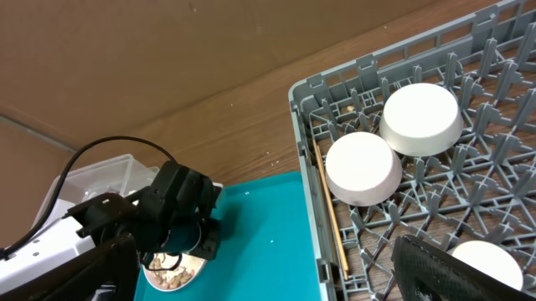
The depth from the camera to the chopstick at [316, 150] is 52.6 cm.
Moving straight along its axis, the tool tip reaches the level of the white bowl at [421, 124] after 30.0 cm.
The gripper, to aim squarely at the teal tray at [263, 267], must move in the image down.
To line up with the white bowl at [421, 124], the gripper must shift right.
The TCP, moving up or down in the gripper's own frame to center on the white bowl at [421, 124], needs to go 5.7 cm down.
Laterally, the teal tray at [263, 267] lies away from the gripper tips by 0.6 cm to the left.
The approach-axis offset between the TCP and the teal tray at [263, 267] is 28.3 cm.
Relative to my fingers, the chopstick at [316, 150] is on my right.
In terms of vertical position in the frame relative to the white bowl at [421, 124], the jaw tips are further down.
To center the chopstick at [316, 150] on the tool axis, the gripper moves 9.6 cm to the right and 14.8 cm down.
